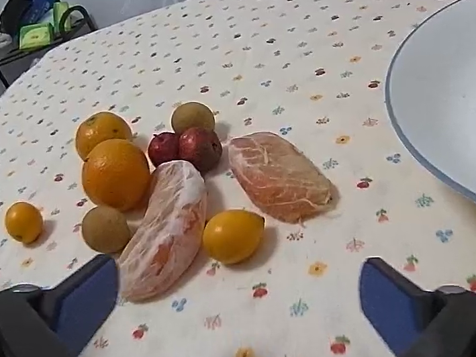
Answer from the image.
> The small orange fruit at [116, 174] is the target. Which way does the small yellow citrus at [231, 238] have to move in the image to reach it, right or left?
left
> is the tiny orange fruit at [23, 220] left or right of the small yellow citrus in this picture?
left
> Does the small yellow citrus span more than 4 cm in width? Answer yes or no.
No
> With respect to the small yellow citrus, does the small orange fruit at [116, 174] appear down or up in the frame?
up
